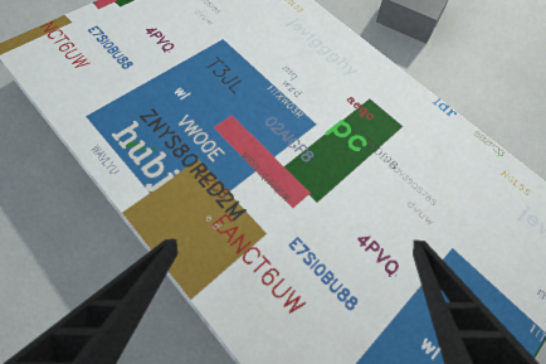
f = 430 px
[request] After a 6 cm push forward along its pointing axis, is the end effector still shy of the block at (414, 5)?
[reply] Yep.
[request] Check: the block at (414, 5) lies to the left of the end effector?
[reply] Nope.
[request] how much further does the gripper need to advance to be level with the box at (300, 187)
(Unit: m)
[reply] 0.034 m.
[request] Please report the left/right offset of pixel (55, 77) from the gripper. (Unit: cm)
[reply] Left: 9.4 cm.
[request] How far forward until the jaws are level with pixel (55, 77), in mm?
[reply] 56 mm.
